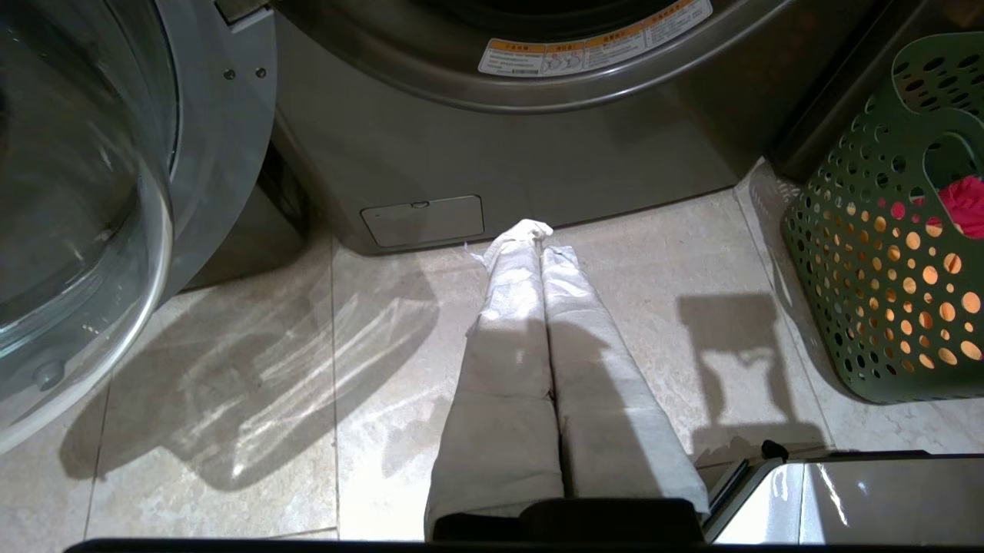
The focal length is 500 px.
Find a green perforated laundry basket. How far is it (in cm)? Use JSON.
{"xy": [889, 266], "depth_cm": 53.7}
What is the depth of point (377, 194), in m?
0.630
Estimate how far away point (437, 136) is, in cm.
54.7
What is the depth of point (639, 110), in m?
0.571
